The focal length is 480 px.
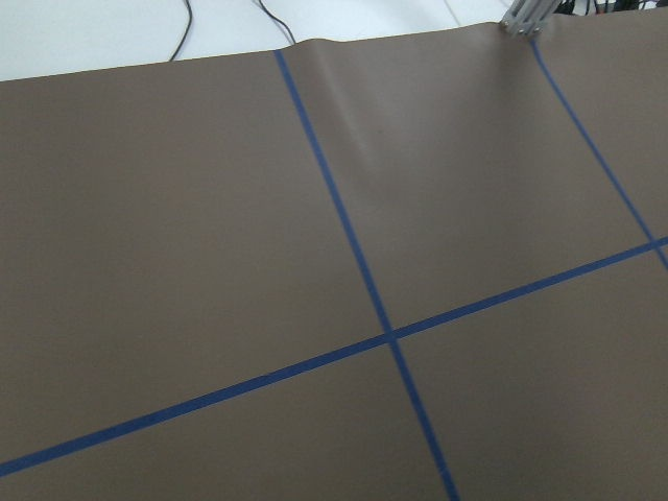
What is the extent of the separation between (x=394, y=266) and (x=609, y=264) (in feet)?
1.06

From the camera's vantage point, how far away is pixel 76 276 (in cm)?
44.4

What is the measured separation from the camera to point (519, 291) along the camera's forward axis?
592 millimetres

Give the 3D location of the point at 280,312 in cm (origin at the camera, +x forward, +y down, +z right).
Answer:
(48.8, 6.1, -5.4)

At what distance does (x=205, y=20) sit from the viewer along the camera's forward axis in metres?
0.76

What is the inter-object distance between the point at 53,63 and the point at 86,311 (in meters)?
0.40

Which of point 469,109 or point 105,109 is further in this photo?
point 469,109

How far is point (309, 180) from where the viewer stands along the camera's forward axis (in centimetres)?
56.5

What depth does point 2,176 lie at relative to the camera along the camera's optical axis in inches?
18.09

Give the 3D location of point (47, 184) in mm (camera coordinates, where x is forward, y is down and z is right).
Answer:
(470, -66, -278)

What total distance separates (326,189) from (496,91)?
1.145ft

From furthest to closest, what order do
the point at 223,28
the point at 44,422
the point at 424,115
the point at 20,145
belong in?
1. the point at 223,28
2. the point at 424,115
3. the point at 20,145
4. the point at 44,422

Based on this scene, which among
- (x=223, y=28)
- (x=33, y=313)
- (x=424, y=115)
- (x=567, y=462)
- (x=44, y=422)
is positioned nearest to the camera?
(x=44, y=422)

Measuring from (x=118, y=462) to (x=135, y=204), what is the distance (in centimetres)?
24.1

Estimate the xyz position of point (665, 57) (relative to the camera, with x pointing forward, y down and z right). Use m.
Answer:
(0.852, -0.345, 0.587)

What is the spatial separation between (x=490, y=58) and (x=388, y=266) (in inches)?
16.61

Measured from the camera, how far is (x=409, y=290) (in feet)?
1.79

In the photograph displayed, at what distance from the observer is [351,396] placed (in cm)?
47.5

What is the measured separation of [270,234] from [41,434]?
0.889 feet

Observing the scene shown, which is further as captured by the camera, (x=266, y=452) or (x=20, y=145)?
(x=20, y=145)

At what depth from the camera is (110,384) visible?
1.364ft

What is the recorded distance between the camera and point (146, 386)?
0.42m

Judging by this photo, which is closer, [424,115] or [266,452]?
[266,452]
